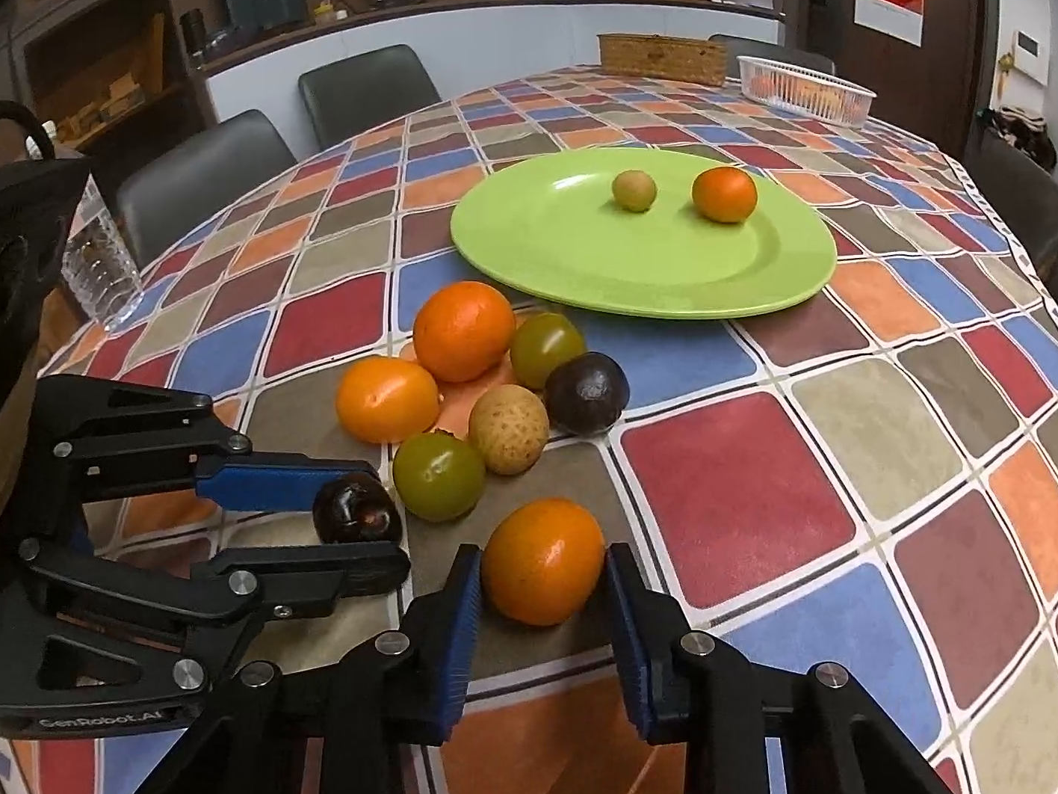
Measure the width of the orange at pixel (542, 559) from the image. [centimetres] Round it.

3

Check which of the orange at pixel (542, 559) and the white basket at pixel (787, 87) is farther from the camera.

white basket

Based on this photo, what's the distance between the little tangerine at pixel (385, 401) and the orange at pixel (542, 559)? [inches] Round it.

3

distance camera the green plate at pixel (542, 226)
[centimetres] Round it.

25

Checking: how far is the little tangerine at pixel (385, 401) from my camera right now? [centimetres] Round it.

15

